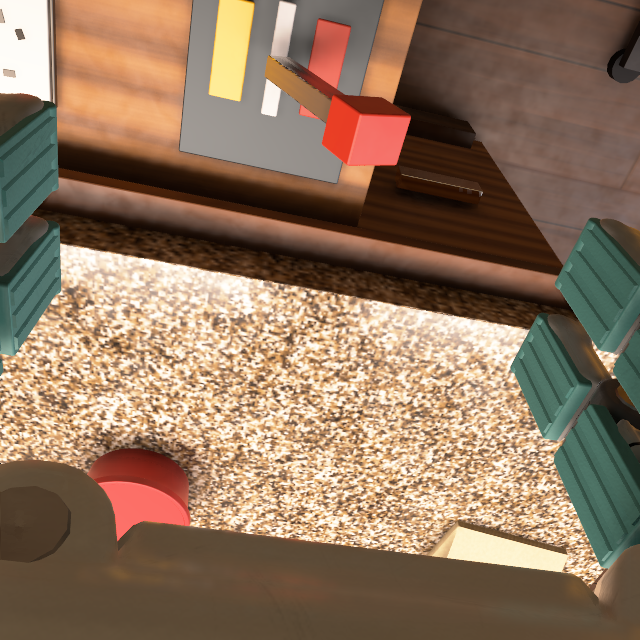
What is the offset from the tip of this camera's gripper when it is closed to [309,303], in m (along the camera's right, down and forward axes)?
(-0.010, 0.000, 0.469)

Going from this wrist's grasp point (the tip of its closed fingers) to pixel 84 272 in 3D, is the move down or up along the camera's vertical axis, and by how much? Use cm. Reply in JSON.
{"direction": "up", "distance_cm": 3.0}

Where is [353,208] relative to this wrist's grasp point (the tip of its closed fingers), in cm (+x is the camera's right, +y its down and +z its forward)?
(3.8, -10.8, 52.8)

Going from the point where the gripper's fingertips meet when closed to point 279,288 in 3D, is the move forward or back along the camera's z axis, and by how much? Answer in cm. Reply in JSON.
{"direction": "forward", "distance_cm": 45.8}

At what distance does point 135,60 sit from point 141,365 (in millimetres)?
309

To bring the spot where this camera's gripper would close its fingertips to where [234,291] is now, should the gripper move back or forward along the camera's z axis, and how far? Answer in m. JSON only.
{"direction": "forward", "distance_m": 0.460}

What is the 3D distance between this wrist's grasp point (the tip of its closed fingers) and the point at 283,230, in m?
0.49

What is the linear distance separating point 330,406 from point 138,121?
0.37 m

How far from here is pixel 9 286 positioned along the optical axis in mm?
120

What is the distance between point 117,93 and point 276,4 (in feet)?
0.59

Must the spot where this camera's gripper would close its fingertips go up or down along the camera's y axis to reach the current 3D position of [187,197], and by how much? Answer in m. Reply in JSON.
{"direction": "up", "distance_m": 0.108}

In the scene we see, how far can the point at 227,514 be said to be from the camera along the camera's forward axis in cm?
81.3

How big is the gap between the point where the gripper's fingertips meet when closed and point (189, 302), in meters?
0.48

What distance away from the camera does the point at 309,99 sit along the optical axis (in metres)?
0.50

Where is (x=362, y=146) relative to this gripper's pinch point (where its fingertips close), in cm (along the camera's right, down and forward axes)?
(3.2, -11.1, 29.9)

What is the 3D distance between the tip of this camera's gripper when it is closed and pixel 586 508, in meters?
0.08

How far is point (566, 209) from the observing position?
1.61m

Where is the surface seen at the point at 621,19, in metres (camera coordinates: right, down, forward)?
(0.666, -0.664, 1.343)

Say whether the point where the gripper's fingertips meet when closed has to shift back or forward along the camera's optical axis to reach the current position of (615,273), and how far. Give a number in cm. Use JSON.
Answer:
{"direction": "back", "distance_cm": 1.9}

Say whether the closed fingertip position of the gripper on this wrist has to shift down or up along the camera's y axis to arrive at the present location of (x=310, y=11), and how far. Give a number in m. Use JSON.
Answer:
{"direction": "up", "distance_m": 0.266}
